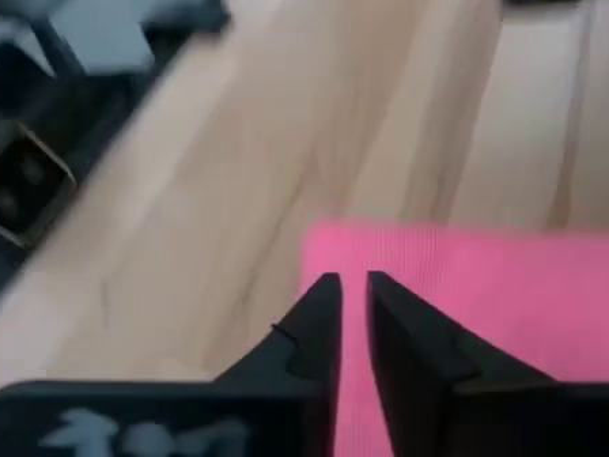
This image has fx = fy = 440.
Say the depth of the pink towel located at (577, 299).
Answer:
17.0 cm
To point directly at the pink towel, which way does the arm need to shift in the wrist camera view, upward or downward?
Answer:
down
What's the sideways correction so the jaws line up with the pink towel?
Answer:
9.3 cm to the right
